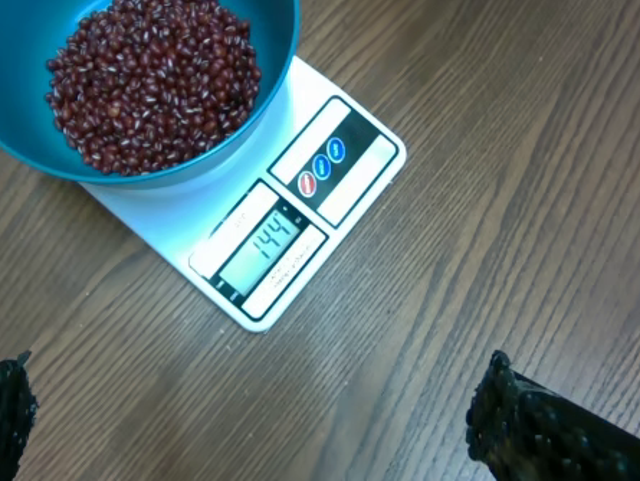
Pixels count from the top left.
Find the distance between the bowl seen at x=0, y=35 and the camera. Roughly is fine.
Roughly 25 centimetres
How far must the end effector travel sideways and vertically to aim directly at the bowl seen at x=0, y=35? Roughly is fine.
Left: 14 centimetres, up: 5 centimetres
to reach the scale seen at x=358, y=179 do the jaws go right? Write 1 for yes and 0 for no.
1
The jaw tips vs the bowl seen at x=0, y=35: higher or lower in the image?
Lower
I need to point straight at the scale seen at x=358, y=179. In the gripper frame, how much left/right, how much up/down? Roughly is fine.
Right: 6 centimetres, down: 3 centimetres
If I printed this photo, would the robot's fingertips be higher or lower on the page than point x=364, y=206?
Lower
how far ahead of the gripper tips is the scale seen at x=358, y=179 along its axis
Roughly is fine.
Roughly 20 centimetres
